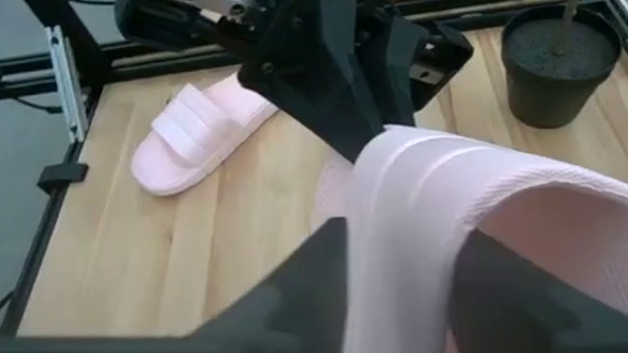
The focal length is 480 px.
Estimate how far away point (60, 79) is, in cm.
63.5
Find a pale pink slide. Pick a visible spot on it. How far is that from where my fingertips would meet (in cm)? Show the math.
Where the fingertips would meet: pixel (401, 232), depth ~ 10.9 cm
Pale pink slide: pixel (209, 119), depth ~ 55.5 cm
Forward = object depth - fingertip depth = 55.5 - 10.9 = 44.6 cm
Right of the fingertips ~ -18.1 cm
Down from the fingertips ~ -5.6 cm
Total distance = sqrt(forward**2 + right**2 + down**2) = sqrt(44.6**2 + (-18.1)**2 + (-5.6)**2) = 48.5 cm
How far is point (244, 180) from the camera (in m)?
0.56
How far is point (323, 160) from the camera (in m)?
0.56
